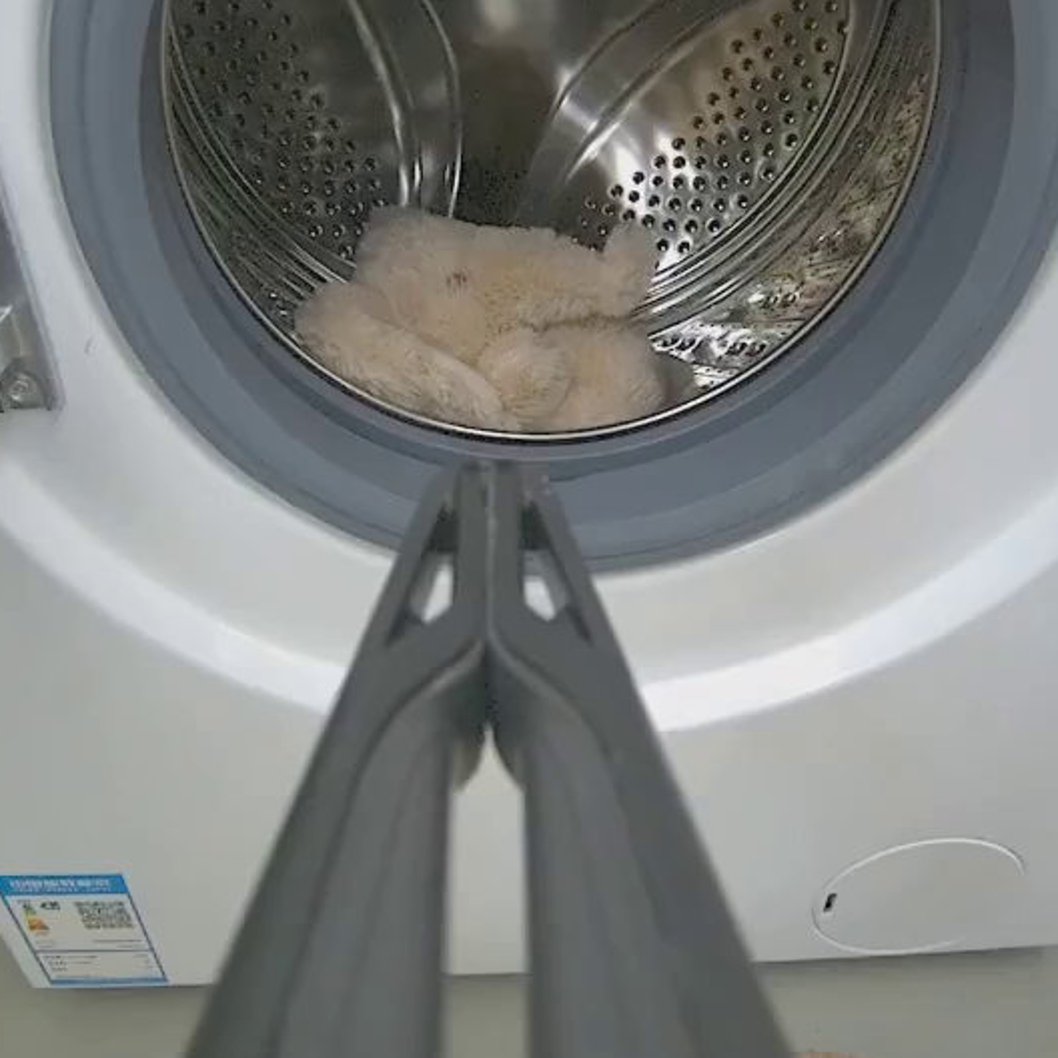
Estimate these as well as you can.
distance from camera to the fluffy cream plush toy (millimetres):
514
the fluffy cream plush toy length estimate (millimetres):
192
